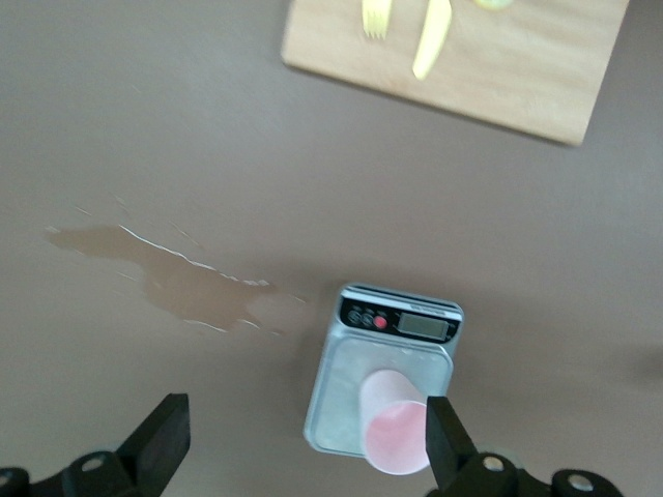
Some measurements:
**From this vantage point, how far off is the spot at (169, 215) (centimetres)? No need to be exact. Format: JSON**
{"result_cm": 42}

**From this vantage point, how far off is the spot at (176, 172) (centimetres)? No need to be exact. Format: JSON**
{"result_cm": 41}

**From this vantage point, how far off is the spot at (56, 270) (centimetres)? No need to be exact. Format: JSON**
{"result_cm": 42}

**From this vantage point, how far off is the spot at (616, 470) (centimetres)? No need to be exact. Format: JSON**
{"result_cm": 54}

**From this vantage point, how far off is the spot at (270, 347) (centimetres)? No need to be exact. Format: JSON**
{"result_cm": 46}

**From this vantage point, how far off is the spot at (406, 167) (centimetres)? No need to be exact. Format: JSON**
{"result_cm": 43}

